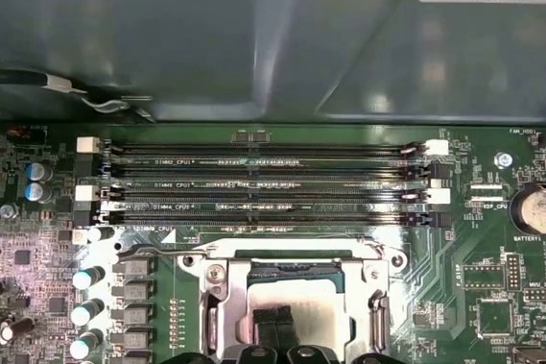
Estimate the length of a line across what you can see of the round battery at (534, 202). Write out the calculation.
True size ~ 2.3 cm
Edge pixels: (534, 182), (534, 233)
Apparent size = 233 - 182 = 51 px
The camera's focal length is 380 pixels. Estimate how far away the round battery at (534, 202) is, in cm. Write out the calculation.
Distance from the camera = focal length * true size / apparent size = 380 * 2.3 / 51 = 17.1 cm
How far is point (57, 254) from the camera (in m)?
0.170
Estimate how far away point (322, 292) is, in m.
0.164
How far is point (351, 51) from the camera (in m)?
0.103
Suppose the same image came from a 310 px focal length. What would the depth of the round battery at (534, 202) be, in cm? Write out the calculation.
Distance from the camera = focal length * true size / apparent size = 310 * 2.3 / 51 = 14.0 cm
